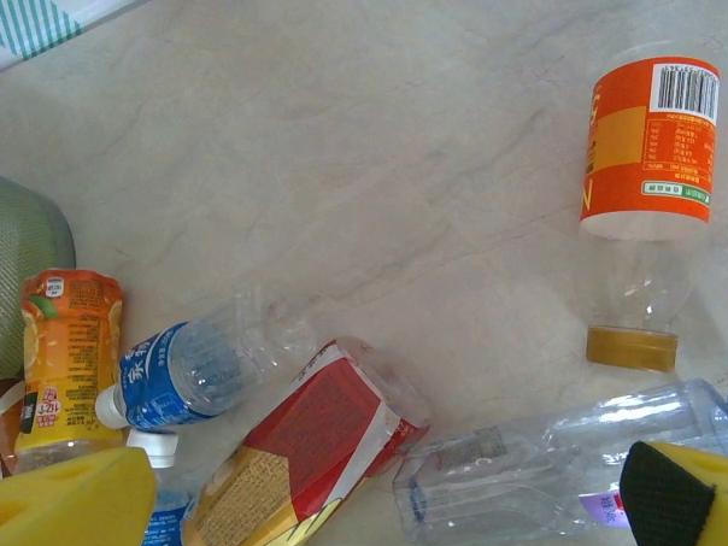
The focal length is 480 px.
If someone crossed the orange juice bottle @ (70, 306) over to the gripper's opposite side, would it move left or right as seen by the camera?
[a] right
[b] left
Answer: [a] right
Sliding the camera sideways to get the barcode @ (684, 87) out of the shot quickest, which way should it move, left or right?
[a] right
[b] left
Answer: [b] left
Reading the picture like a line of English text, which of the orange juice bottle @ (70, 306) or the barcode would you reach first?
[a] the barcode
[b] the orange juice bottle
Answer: [b] the orange juice bottle
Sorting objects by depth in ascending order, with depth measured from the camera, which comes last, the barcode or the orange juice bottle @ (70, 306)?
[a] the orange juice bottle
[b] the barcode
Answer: [a] the orange juice bottle
